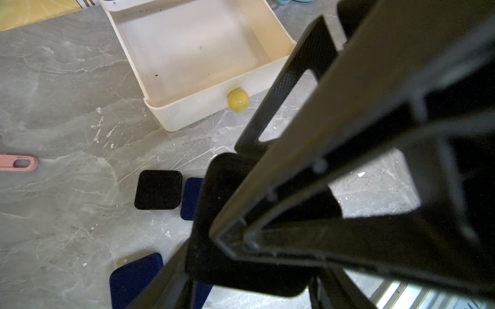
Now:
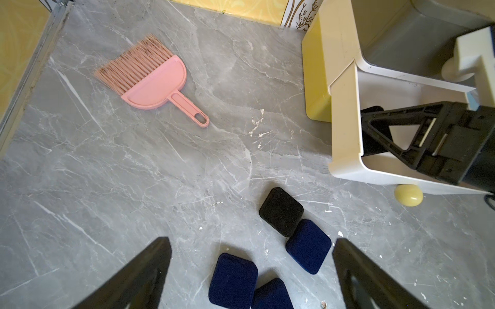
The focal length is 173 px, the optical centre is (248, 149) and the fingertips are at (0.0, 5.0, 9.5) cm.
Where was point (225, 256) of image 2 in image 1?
[116, 272]
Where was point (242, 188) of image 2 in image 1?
[113, 197]
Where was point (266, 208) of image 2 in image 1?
[137, 199]
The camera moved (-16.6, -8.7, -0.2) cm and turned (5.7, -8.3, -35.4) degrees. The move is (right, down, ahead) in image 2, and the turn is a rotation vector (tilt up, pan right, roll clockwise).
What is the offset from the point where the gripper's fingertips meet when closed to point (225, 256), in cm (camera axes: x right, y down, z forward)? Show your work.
Match in image 1: (116, 272)
Lens distortion: small
Corrected for the turn = (116, 272) rotated by (-5.7, 8.3, 35.4) degrees = (99, 194)
Shift in x = 99 - 225 = -126 px
Pixels from centre = 99 - 248 = -149 px
Depth = (focal length * move right - pixels from centre * move ahead) / shift = (173 * (-16.6) - (-149) * (-0.2)) / (-126) = (-2871.8 - 29.8) / (-126) = -2901.6 / (-126) = 23.0 cm
Right of the camera ≈ -3.2 cm
Down from the camera ≈ 13.4 cm
Offset = (right, down, depth) - fingertips = (-3.2, 13.4, 23.0) - (0.0, 5.0, 9.5) = (-3.2, 8.4, 13.5) cm
Between the fingers? no
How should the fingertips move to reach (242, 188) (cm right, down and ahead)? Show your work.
Match in image 1: (113, 197)
Lens distortion: small
Corrected for the turn = (113, 197) rotated by (-5.7, 8.3, 35.4) degrees = (140, 136)
Shift in x = 140 - 242 = -102 px
Pixels from centre = 140 - 248 = -108 px
Depth = (focal length * move right - pixels from centre * move ahead) / shift = (173 * (-16.6) - (-108) * (-0.2)) / (-102) = (-2871.8 - 21.6) / (-102) = -2893.4 / (-102) = 28.4 cm
Right of the camera ≈ -1.1 cm
Down from the camera ≈ 5.9 cm
Offset = (right, down, depth) - fingertips = (-1.1, 5.9, 28.4) - (0.0, 5.0, 9.5) = (-1.1, 0.9, 18.9) cm
Between the fingers? no
